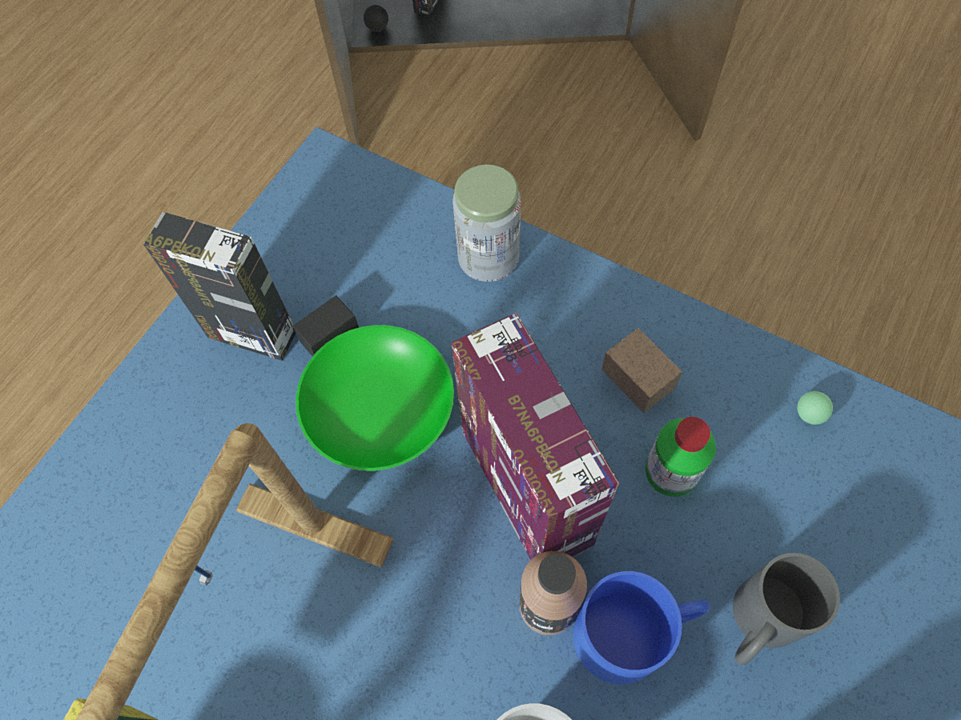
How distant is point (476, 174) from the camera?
87.9cm

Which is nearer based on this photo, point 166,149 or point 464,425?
point 464,425

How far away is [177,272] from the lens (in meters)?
0.814

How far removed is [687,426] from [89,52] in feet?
5.887

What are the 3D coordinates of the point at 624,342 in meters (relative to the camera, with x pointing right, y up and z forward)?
(0.150, 0.018, 0.889)

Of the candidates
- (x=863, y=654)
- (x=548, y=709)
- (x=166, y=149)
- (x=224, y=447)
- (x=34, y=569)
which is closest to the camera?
(x=224, y=447)

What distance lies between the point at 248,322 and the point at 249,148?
3.553 feet

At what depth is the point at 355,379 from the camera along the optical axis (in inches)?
36.29

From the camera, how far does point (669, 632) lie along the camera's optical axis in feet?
2.472

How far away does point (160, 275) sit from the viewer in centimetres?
169.9

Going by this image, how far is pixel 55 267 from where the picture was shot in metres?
1.714

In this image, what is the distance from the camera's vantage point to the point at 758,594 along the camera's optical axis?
72.8cm

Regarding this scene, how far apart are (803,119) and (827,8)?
13.59 inches

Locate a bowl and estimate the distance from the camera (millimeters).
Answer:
[374,398], 912 millimeters

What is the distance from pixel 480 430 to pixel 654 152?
1.208 metres

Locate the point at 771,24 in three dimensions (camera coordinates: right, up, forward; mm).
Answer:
(667, 770, 1949)

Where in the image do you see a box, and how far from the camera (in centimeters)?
(641, 370), 87.5 centimeters

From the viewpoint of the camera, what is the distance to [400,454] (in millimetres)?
872

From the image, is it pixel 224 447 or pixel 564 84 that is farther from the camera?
pixel 564 84
